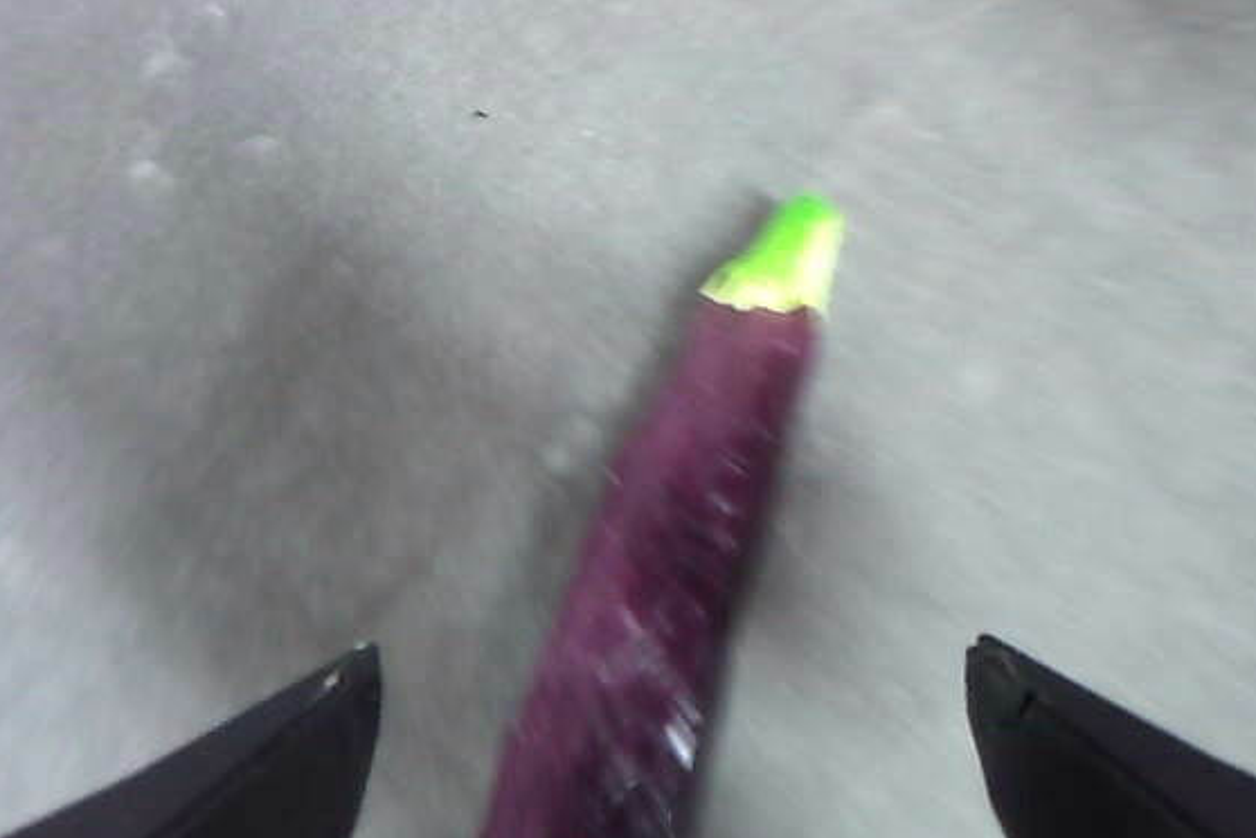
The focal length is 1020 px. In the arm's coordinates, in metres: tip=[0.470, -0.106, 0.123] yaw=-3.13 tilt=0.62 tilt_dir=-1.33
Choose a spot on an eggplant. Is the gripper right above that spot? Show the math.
Eggplant: at (660, 627)
Where the gripper would land: (753, 693)
Error right in the image ≈ -0.016 m
Error up in the image ≈ 0.013 m
Image right, in the arm's axes = (cos(yaw), sin(yaw)) = (cos(-3.13), sin(-3.13)) = (-1.000, -0.012)
Image up, in the arm's axes = (-sin(yaw), cos(yaw)) = (0.012, -1.000)
Move = error right × image right + error up × image up = -0.016 × (-1.000, -0.012) + 0.013 × (0.012, -1.000) = (0.016, -0.013) m
Target = tip + move = (0.470, -0.106) + (0.016, -0.013) = (0.486, -0.119) m
Distance to move = √(0.016² + (-0.013)²) = 0.021 m
Lined up (within 0.02 m)? 0.021 ≥ 0.02, so no
